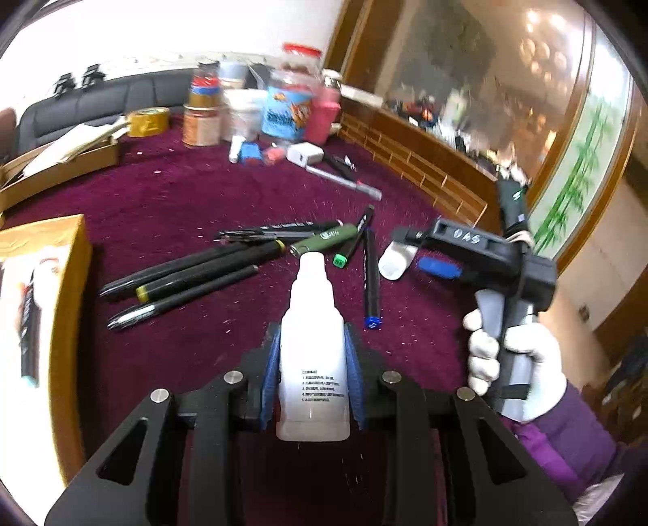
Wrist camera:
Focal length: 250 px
Question: Could you estimate how far the green tube located at (322, 241) is from the camera? Use a full sentence.
Answer: The green tube located at (322, 241) has a depth from the camera of 256mm.

Question: Could you estimate how far the white pill bottle located at (395, 261) is from the camera? Use a full sentence.
Answer: The white pill bottle located at (395, 261) has a depth from the camera of 257mm.

Question: Could you estimate how far the white plastic bottle located at (313, 348) is from the camera? Use a full sentence.
Answer: The white plastic bottle located at (313, 348) has a depth from the camera of 101mm.

Question: Could you estimate how far point (347, 392) is from the camera? Use a full sentence.
Answer: Point (347, 392) has a depth from the camera of 95mm.

